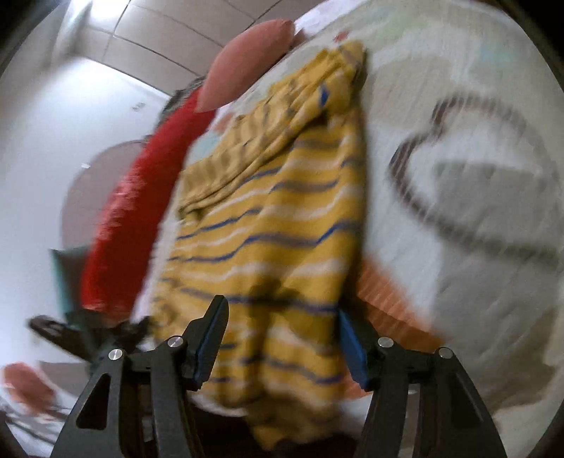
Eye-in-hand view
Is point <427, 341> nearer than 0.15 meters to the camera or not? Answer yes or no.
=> yes
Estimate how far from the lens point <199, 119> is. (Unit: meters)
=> around 0.777 meters
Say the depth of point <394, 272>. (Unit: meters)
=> around 0.092 meters
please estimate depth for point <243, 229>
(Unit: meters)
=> around 0.181 meters
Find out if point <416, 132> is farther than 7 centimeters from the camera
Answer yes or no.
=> yes
